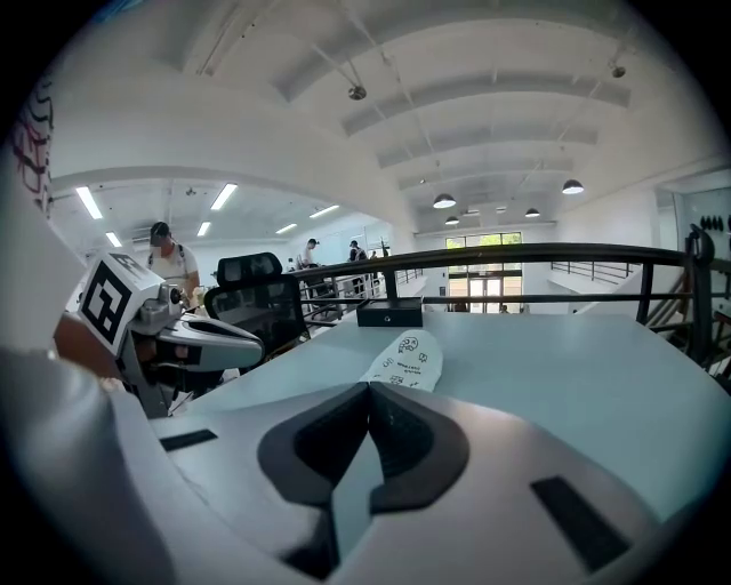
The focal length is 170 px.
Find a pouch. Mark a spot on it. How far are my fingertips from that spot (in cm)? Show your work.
Where the fingertips would meet: pixel (356, 376), depth ≈ 10.7 cm
Pouch: pixel (408, 358), depth ≈ 34.2 cm
Ahead = object depth - fingertip depth = 34.2 - 10.7 = 23.5 cm
Right of the fingertips ≈ 9.2 cm
Down from the fingertips ≈ 7.7 cm
Straight-line distance = √(ahead² + right² + down²) = √(23.5² + 9.2² + 7.7²) = 26.4 cm
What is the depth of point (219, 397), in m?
0.307
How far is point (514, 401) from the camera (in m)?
0.209
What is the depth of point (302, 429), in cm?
5.3
